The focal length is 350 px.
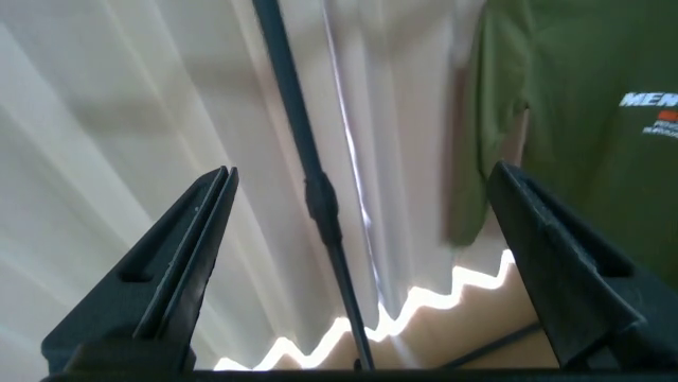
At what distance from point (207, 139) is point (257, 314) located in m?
0.47

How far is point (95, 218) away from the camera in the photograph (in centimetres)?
52.7

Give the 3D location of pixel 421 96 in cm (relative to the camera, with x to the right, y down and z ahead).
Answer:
(13.6, -15.3, 56.3)

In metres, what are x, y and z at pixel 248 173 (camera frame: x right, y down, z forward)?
(-0.147, -0.027, 0.568)

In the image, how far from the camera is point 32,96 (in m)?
0.41

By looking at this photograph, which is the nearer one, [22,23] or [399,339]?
[22,23]

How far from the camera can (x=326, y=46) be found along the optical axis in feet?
1.55

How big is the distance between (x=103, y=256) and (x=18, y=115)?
0.868ft

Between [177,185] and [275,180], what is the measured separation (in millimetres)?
157

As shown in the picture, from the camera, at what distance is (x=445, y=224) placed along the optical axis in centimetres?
77.8

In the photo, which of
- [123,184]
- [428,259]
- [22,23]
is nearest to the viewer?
[22,23]

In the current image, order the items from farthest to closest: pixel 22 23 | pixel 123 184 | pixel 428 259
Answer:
pixel 428 259 → pixel 123 184 → pixel 22 23

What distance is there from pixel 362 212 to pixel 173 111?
384mm

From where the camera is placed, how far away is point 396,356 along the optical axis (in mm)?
934

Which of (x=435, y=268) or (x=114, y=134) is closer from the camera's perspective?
(x=114, y=134)

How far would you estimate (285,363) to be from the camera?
37.74 inches

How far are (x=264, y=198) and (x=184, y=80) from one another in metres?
0.24

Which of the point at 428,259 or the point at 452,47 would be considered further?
the point at 428,259

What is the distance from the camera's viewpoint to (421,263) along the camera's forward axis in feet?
2.77

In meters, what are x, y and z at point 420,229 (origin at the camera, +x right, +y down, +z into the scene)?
(0.181, 0.088, 0.761)

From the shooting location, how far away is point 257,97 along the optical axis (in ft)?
1.65

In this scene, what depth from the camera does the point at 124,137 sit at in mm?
477
